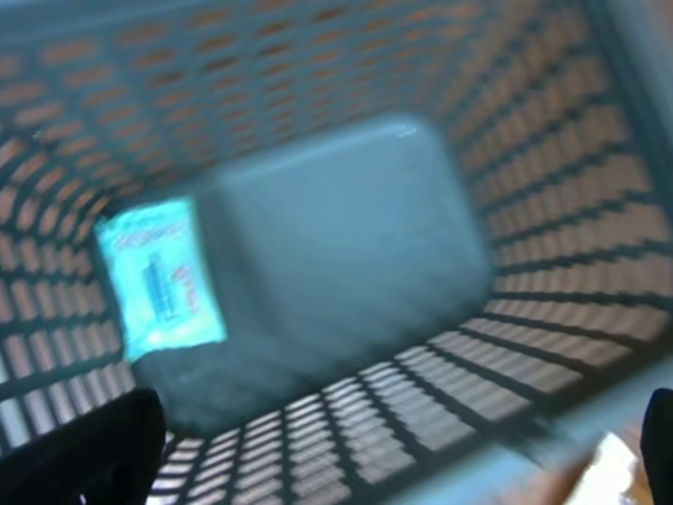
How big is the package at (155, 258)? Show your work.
Real size ≈ 12.6 cm
Opposite edges: (143, 207), (176, 347)
Size in pixels = √((176 − 143)² + (347 − 207)²) = 144 px
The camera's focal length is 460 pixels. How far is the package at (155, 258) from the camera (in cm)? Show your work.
Distance = focal length × real size / size in pixels = 460 × 12.6 / 144 = 40.2 cm
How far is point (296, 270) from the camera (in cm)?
44.1
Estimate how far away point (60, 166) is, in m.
0.308
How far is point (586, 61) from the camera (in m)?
0.294
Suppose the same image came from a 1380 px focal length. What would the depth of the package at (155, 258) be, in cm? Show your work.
Distance = focal length × real size / size in pixels = 1380 × 12.6 / 144 = 120.8 cm
